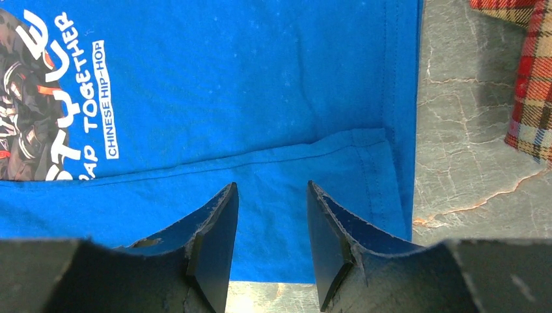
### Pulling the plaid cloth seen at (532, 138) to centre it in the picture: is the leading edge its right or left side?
left

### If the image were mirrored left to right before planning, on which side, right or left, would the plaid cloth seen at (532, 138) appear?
left

